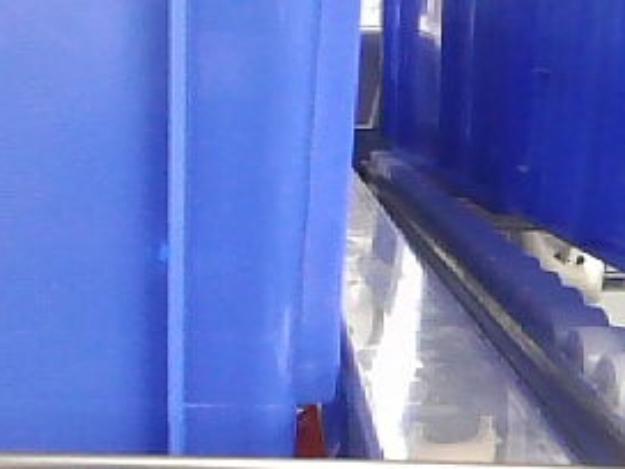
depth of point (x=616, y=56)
Maybe 49.1 centimetres.

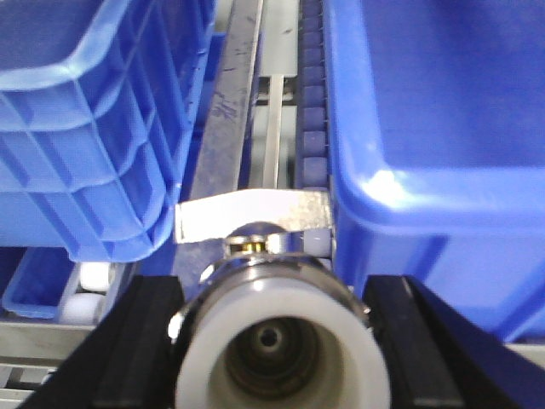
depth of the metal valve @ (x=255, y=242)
Maybe 12.4 centimetres.

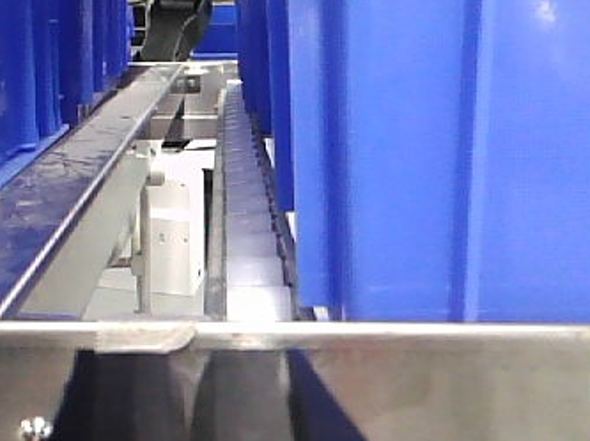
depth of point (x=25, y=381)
Maybe 22.4 centimetres.

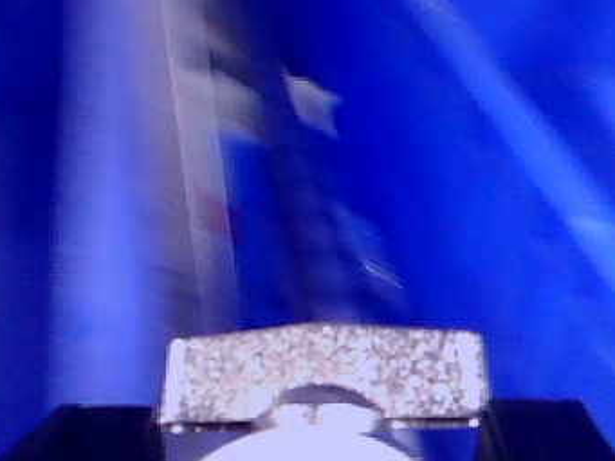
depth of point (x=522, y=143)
Maybe 30.2 centimetres.

